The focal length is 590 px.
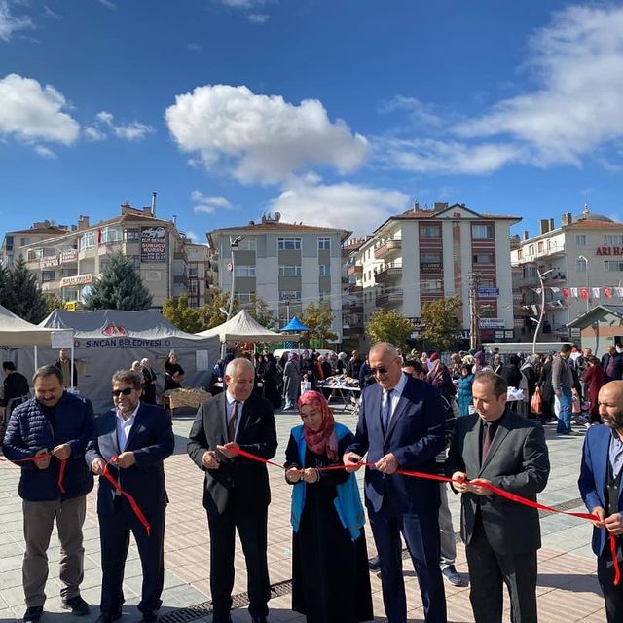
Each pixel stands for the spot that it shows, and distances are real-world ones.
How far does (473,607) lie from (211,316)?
4412 centimetres

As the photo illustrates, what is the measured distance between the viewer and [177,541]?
583 centimetres

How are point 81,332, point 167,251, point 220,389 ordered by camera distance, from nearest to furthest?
point 220,389 < point 81,332 < point 167,251

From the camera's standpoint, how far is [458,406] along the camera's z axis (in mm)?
12727

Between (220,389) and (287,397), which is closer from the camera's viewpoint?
(220,389)

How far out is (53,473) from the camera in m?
4.11

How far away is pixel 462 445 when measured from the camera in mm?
3498

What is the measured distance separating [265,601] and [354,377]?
15314mm

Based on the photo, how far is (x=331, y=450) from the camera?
12.6ft

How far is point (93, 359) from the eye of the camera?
18359 millimetres

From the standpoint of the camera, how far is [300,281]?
186 ft

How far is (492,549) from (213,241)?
58.2 meters

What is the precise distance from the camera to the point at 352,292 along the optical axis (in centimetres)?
7038

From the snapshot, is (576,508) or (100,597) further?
(576,508)

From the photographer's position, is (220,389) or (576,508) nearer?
(576,508)

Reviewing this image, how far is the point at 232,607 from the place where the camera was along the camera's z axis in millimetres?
4289

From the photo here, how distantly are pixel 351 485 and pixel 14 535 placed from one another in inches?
166

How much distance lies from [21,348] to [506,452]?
1736 cm

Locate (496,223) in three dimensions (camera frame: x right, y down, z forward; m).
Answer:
(18.11, -8.60, 57.97)

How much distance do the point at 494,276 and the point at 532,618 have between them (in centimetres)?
5737

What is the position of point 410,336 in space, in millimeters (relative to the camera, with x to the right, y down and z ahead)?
(9330, 2344, 56062)

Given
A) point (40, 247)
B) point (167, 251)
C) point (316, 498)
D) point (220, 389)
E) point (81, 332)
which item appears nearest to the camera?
point (316, 498)

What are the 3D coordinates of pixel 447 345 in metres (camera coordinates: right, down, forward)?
(12.07, 2.98, 52.75)
